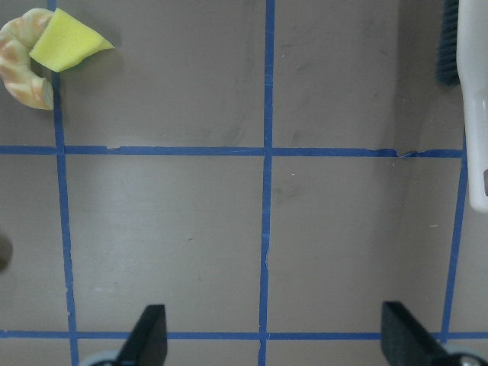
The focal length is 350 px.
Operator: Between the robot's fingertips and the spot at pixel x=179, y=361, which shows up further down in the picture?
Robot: The spot at pixel x=179, y=361 is further down in the picture.
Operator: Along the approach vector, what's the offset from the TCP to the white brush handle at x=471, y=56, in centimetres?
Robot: Something like 20.4 cm.
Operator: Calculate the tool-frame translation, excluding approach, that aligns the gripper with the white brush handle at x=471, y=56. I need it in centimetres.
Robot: You'd move 21.3 cm to the right and 16.6 cm up.
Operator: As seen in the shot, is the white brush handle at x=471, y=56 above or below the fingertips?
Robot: In the shot, the white brush handle at x=471, y=56 is above the fingertips.
